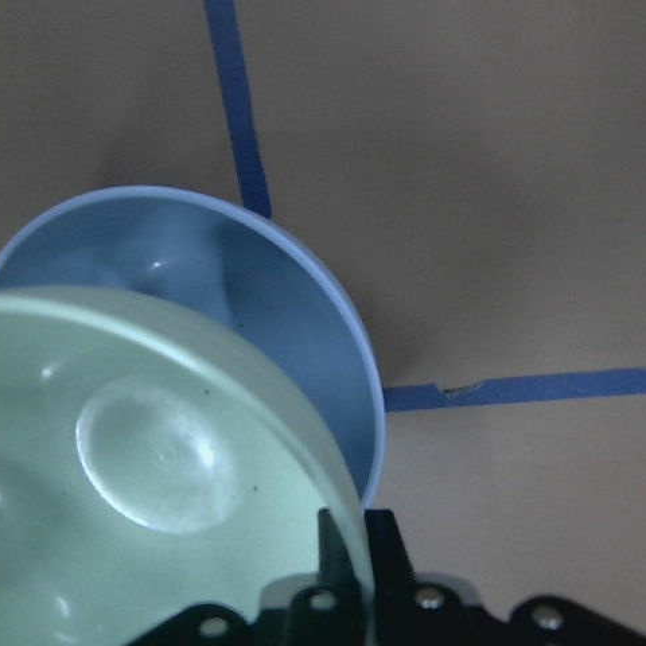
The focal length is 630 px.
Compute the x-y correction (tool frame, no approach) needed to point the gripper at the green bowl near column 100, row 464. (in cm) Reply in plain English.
Move 7.8 cm left and 0.9 cm up.
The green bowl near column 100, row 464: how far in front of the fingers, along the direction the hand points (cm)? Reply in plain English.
Looks like 3.8 cm.
